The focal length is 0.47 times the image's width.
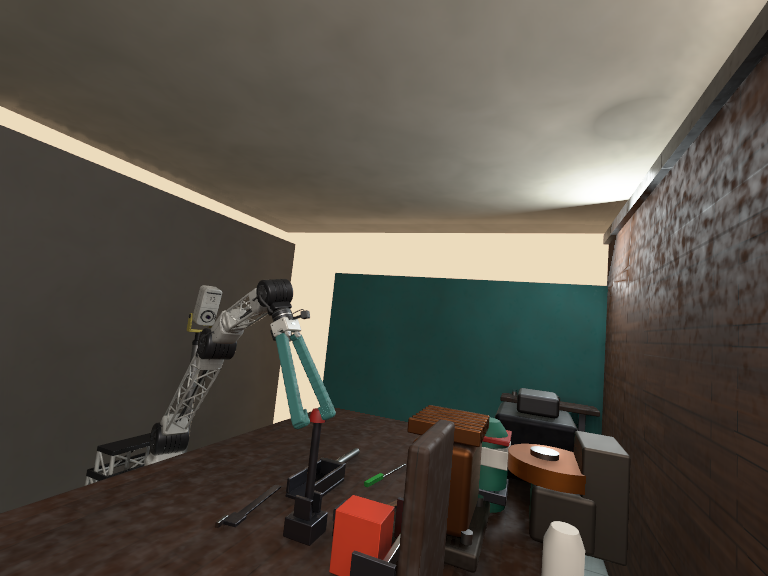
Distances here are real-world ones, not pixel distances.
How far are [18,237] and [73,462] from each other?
1.509 m

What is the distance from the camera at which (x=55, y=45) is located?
1.599 metres

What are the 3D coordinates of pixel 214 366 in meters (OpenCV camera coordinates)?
(-0.715, 0.331, 1.581)

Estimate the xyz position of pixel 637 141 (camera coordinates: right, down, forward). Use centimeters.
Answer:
(127.5, -73.7, 188.6)

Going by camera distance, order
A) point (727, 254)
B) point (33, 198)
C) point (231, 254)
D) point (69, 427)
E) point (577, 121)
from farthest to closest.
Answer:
1. point (231, 254)
2. point (69, 427)
3. point (33, 198)
4. point (577, 121)
5. point (727, 254)

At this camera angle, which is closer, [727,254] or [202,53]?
[727,254]

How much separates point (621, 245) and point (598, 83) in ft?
4.862

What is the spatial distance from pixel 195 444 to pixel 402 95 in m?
3.427

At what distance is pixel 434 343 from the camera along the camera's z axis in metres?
3.473

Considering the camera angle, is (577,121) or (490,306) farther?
(490,306)

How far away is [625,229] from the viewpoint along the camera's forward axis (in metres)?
2.537

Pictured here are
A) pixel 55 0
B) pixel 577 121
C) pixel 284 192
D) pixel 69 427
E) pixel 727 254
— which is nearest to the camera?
pixel 727 254

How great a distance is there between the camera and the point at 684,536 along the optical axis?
53.04 inches

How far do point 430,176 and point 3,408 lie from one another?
294.4 cm

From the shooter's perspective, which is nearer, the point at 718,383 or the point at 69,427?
the point at 718,383

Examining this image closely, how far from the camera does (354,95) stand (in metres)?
1.740

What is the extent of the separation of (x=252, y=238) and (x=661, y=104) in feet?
11.590

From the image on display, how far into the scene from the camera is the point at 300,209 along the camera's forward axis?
3688 millimetres

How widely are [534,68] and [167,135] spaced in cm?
214.3

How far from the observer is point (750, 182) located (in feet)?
3.493

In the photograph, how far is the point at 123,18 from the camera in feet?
4.613

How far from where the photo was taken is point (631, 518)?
1.997 metres

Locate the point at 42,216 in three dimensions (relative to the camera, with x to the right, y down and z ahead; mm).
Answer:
(-2086, -437, 2289)
